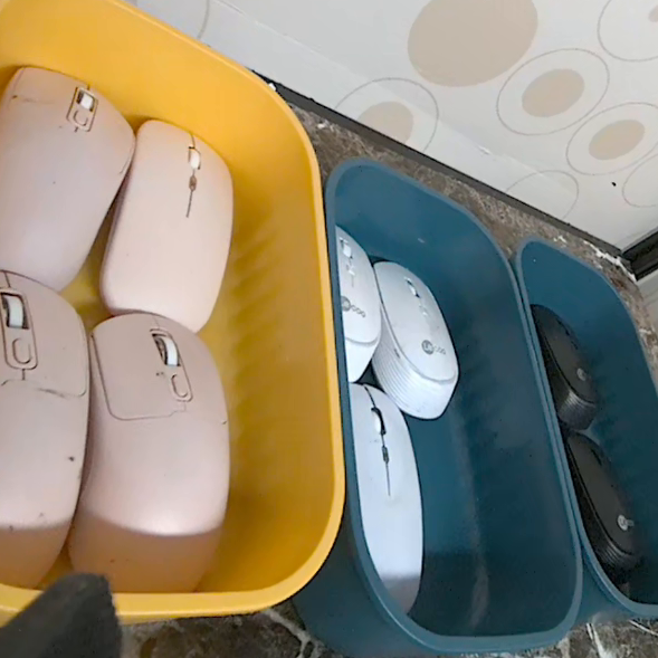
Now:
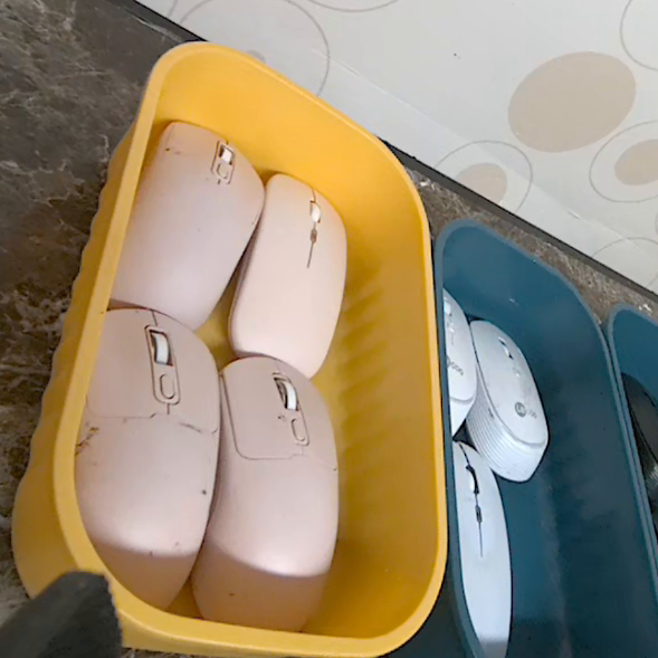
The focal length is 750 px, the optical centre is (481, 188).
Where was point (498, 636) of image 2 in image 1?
[409, 572]
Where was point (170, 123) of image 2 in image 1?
[17, 69]
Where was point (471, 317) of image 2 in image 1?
[375, 259]
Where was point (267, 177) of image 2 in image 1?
[137, 123]
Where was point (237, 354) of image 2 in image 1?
[110, 312]
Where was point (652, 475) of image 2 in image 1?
[567, 401]
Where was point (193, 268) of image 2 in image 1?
[52, 224]
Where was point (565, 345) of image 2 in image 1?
[475, 281]
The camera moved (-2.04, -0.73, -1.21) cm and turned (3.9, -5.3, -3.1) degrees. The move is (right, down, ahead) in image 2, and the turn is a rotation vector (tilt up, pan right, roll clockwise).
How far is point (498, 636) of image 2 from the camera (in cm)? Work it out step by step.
Match in image 1: (409, 572)
Lens distortion: small, but non-square pixels can throw off triangulation
Depth by eye ≈ 37.3 cm
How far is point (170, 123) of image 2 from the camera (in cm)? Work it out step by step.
Match in image 1: (17, 69)
Lens distortion: small, but non-square pixels can throw off triangulation
Depth by eye ≈ 37.3 cm
